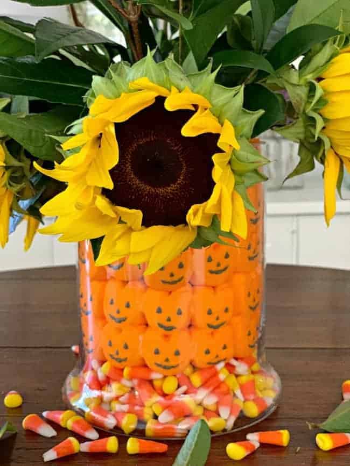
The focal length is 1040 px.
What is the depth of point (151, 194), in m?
0.54
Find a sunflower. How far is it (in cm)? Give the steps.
Pixel: (156, 164)
Edges: (61, 239), (240, 86)
Size in the image = √((240 − 61)² + (239 − 86)²) = 235 px
Physical size ≈ 11.8 cm
Distance = focal length × physical size ÷ size in the image = 1040 × 11.8 ÷ 235 = 52.2 cm
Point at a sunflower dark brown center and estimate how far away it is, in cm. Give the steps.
Pixel: (161, 165)
Edges: (161, 98), (162, 223)
Size in the image = √((162 − 161)² + (223 − 98)²) = 125 px
Physical size ≈ 6.4 cm
Distance = focal length × physical size ÷ size in the image = 1040 × 6.4 ÷ 125 = 53.2 cm
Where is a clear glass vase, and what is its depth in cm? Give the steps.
Pixel: (175, 339)
Edges: (82, 413), (263, 271)
Size in the image = √((263 − 82)² + (413 − 271)²) = 230 px
Physical size ≈ 13.6 cm
Distance = focal length × physical size ÷ size in the image = 1040 × 13.6 ÷ 230 = 61.5 cm
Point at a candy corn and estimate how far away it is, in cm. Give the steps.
Pixel: (271, 437)
Edges: (246, 436), (289, 438)
Size in the image = √((289 − 246)² + (438 − 436)²) = 43 px
Physical size ≈ 2.5 cm
Distance = focal length × physical size ÷ size in the image = 1040 × 2.5 ÷ 43 = 60.5 cm
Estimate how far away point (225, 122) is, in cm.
50.0
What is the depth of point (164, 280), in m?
0.60
